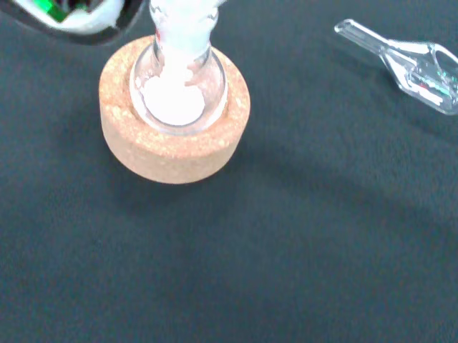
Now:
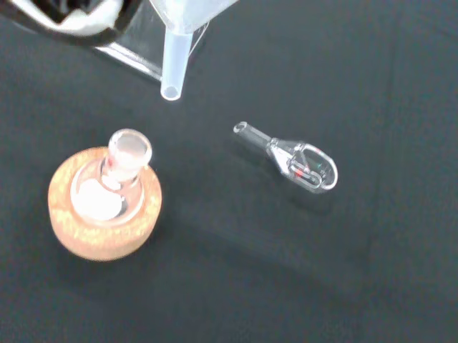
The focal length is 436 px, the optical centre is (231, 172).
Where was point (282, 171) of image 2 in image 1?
[400, 85]
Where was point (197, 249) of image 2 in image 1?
[295, 177]
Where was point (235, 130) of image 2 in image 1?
[337, 29]
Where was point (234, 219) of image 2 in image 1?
[341, 142]
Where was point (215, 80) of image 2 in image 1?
out of view
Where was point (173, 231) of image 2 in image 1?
[262, 154]
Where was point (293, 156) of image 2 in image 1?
[416, 64]
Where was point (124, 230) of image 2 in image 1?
[203, 138]
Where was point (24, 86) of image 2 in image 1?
out of view
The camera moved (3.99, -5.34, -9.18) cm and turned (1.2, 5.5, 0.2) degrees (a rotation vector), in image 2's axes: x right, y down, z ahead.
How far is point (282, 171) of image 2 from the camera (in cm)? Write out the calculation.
In image 1: (400, 85)
Lens distortion: small
Without the rotation = (400, 85) rotated by (-1.2, -5.5, -0.2) degrees = (353, 97)
Shift in y = 97 − 171 = -74 px
Pixels from centre = 97 − 172 = -75 px
Depth = (focal length × move down − pixels from centre × move ahead) / shift = (436 × (-5.34) − (-75) × (-9.18)) / (-74) = (-2328.24 − 688.5) / (-74) = -3016.74 / (-74) = 40.8 cm
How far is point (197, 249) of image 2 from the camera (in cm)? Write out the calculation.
In image 1: (295, 177)
Lens distortion: small
Without the rotation = (295, 177) rotated by (-1.2, -5.5, -0.2) degrees = (253, 186)
Shift in y = 186 − 249 = -63 px
Pixels from centre = 186 − 172 = 14 px
Depth = (focal length × move down − pixels from centre × move ahead) / shift = (436 × (-5.34) − 14 × (-9.18)) / (-63) = (-2328.24 − (-128.52)) / (-63) = -2199.72 / (-63) = 34.9 cm
